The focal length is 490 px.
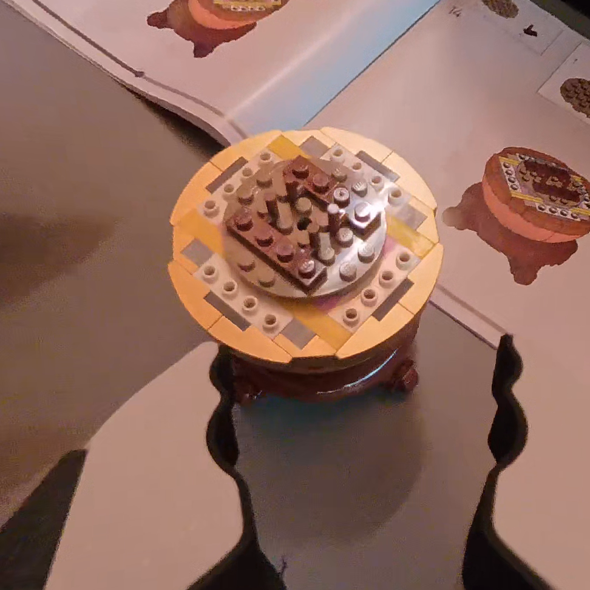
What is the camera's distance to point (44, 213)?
25.2 centimetres

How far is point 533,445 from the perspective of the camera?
0.261ft

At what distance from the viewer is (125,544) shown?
70 millimetres

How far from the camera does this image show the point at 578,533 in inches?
2.43

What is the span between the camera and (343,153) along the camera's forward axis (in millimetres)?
167

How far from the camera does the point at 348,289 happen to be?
14.1 centimetres

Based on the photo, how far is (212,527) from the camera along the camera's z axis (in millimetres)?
71

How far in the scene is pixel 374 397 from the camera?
191 mm

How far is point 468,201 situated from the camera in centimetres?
22.9
